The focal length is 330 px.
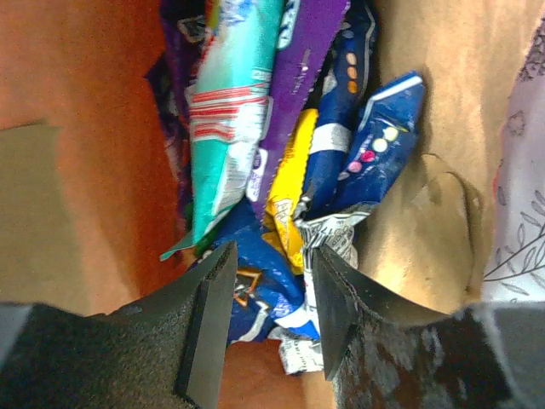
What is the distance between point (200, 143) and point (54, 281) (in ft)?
0.271

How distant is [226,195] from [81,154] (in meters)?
0.068

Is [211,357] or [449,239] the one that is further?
[449,239]

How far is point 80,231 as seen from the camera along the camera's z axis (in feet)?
0.498

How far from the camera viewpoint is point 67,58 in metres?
0.134

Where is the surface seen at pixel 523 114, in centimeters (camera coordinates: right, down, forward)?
(8.0, -3.0, 10.7)

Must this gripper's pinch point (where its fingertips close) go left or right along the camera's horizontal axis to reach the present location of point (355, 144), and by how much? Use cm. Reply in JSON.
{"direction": "right", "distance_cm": 3.5}

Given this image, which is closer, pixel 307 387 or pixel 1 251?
pixel 1 251

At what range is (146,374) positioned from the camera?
0.056 m

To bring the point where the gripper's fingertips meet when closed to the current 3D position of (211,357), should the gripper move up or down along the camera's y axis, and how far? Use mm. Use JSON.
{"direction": "down", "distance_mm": 23}

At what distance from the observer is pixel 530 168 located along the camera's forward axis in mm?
105

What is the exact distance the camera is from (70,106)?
0.139 meters

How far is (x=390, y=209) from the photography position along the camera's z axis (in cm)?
17.1

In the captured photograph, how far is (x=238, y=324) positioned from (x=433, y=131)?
0.189 m

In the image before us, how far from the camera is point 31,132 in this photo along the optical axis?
11.7cm

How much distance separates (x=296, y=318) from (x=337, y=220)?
4.38 inches

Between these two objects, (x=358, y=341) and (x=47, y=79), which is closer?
(x=358, y=341)

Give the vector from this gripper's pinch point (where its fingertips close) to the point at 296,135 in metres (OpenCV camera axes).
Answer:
(0.010, -0.052, 0.003)

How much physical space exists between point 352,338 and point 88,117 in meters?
0.149

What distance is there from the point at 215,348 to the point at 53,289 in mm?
80

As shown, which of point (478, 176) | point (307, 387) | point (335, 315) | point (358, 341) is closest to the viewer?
point (358, 341)

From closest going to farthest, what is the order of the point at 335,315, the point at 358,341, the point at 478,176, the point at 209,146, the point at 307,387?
the point at 358,341, the point at 335,315, the point at 478,176, the point at 209,146, the point at 307,387

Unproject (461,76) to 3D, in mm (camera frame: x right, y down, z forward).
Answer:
(68, -49, 121)

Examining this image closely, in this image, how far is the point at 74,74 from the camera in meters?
0.139

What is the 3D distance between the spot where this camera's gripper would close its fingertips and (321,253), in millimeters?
29

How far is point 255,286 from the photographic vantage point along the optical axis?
22.1 centimetres

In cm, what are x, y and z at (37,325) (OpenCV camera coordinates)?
(-2.4, 1.2, 3.3)
